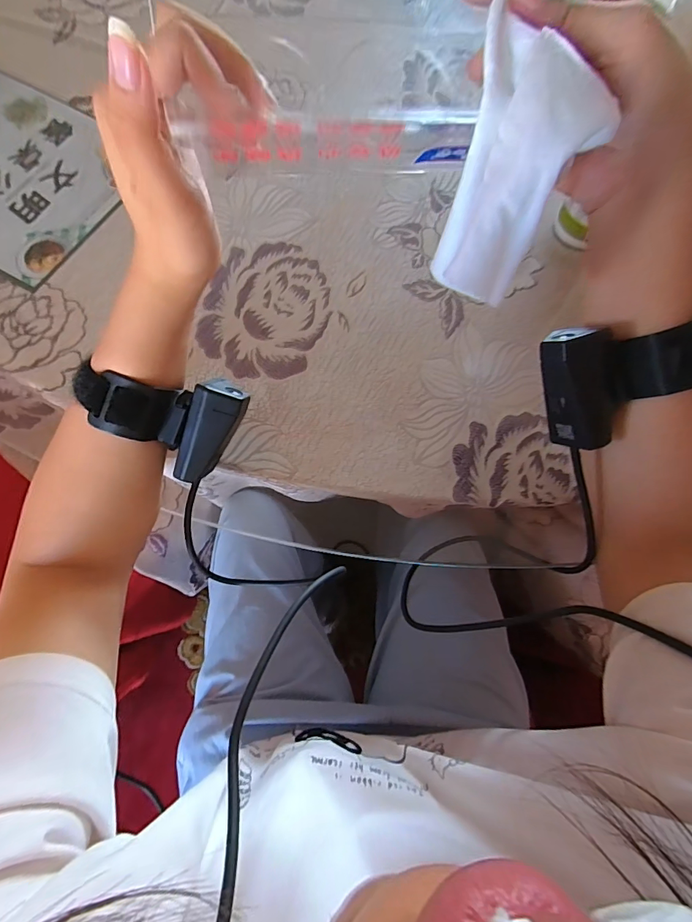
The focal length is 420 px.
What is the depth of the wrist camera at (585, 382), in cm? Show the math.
Opposite edges: (577, 328), (584, 450)
Real span ~ 7.3 cm
Span in the image = sqrt((584 - 577)**2 + (450 - 328)**2) = 122 px
Depth = focal length * real span / span in the image = 420 * 7.3 / 122 = 25.1 cm
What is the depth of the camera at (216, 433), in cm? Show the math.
Opposite edges: (225, 382), (198, 484)
Real span ~ 7.1 cm
Span in the image = sqrt((225 - 198)**2 + (484 - 382)**2) = 106 px
Depth = focal length * real span / span in the image = 420 * 7.1 / 106 = 28.1 cm
